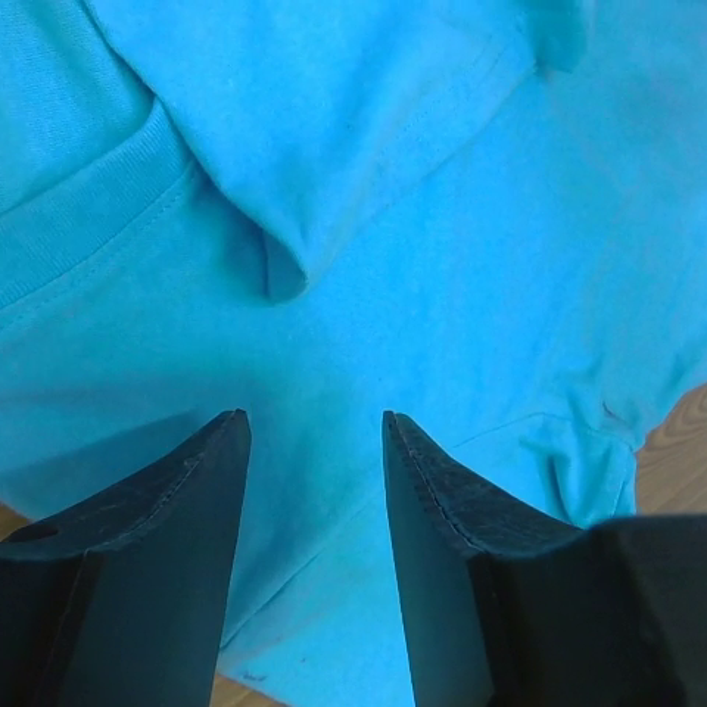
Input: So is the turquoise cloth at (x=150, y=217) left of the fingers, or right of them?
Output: left
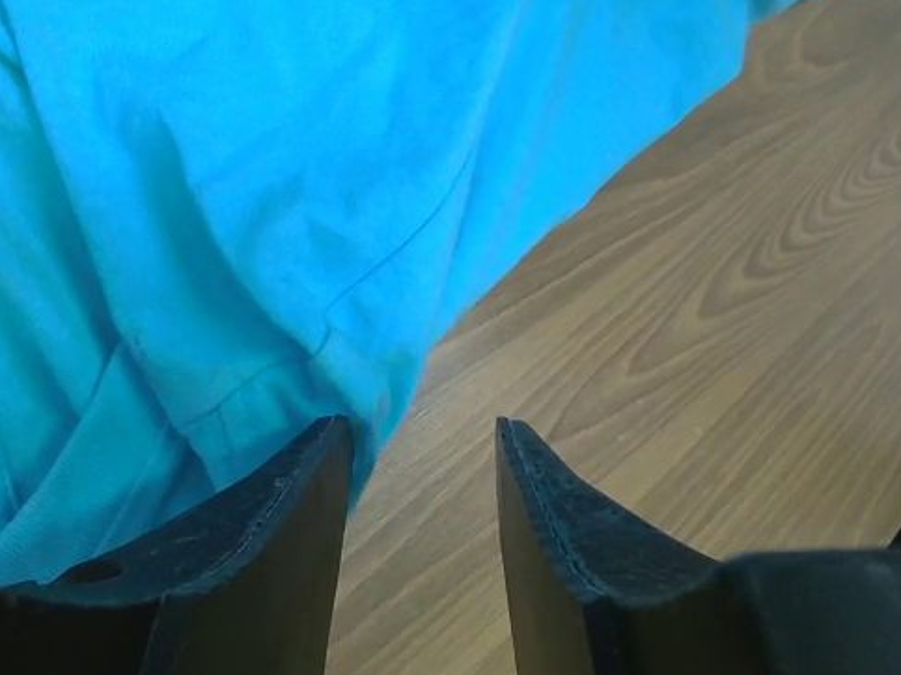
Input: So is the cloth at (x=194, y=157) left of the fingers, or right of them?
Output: left
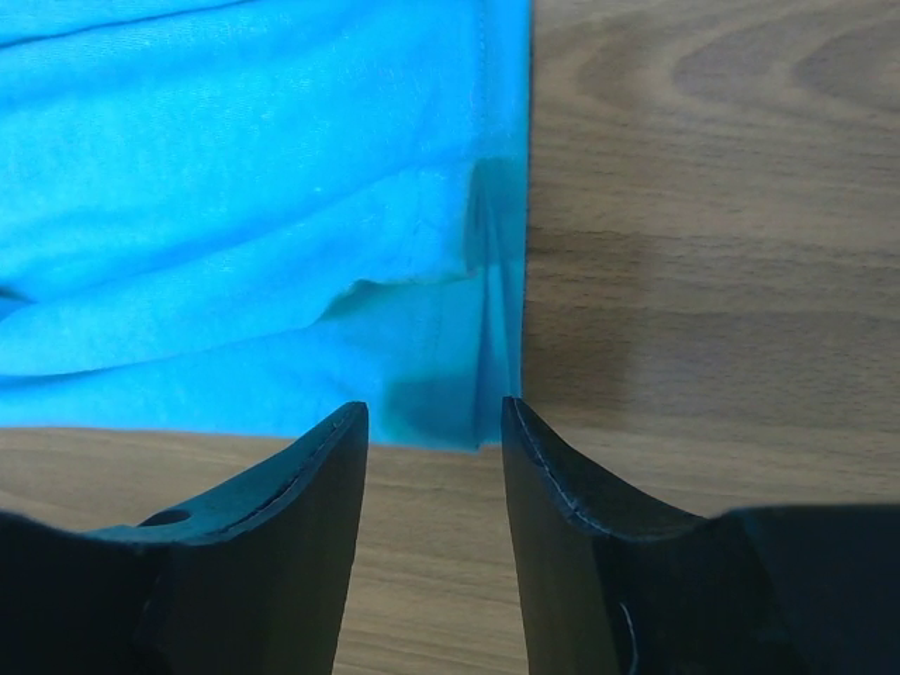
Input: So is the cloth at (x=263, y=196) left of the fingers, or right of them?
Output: left
